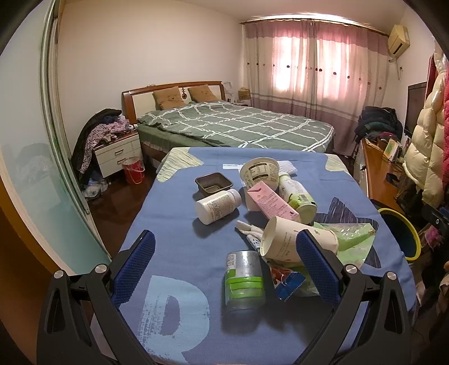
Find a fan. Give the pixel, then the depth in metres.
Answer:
I don't see any fan in this image.
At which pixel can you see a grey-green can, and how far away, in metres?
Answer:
(245, 277), 0.183 m
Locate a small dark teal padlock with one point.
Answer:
I can't find the small dark teal padlock in this picture.
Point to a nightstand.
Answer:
(118, 154)
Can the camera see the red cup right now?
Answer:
nope
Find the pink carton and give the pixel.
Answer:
(270, 203)
